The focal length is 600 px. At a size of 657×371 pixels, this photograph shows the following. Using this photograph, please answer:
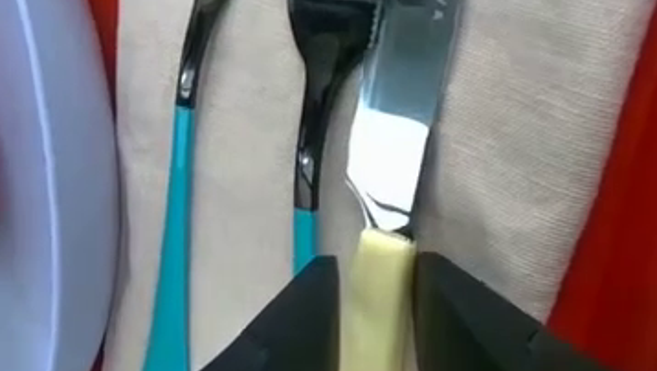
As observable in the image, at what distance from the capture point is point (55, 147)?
5.48 inches

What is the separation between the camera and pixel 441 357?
3.31 inches

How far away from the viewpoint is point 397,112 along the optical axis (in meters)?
0.11

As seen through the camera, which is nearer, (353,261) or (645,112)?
(645,112)

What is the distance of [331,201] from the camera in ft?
0.41

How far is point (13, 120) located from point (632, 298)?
0.21m

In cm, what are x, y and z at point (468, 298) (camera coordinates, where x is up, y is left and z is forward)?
(-1.6, -1.9, 8.3)

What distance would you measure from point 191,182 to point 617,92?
0.10 m

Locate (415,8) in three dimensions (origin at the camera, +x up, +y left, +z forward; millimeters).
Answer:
(31, -15, 105)

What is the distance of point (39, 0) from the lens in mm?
138

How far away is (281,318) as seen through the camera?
0.08m

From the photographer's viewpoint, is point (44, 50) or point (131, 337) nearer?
point (44, 50)

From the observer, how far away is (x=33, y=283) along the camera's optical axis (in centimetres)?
22.4

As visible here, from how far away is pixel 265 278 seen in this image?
5.52 inches

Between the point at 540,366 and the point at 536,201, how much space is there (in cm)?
3.7

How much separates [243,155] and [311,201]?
0.077 feet

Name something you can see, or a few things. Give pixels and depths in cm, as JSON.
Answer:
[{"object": "yellow-handled steel knife", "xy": [393, 120], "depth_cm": 11.1}]

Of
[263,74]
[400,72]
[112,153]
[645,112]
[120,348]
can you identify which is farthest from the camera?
[120,348]
